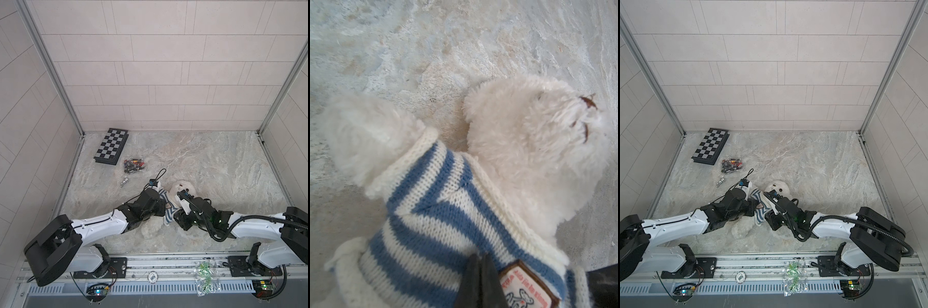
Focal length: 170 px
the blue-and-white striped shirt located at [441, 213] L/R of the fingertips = left
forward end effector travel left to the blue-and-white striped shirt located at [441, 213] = 0.2 inches
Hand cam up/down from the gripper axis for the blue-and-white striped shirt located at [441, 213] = up
